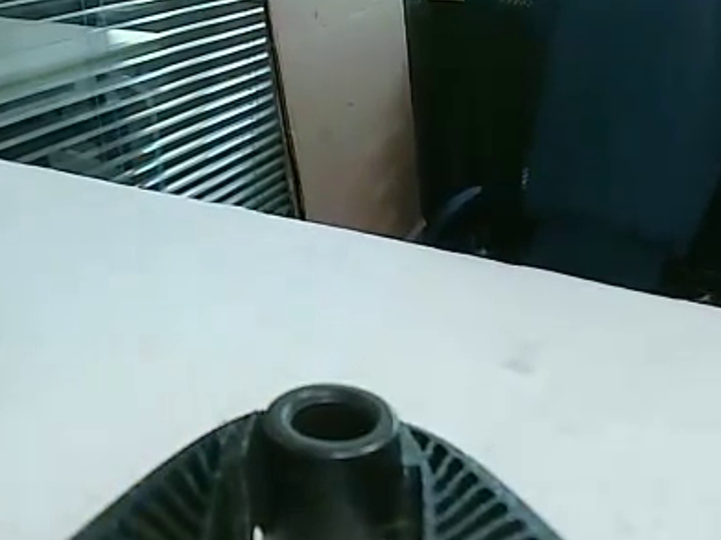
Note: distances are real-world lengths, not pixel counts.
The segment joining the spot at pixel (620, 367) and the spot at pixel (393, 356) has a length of 0.107 m.
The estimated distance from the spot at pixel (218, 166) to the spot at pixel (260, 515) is 1.204 m.
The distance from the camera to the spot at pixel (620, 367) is 0.391 m.
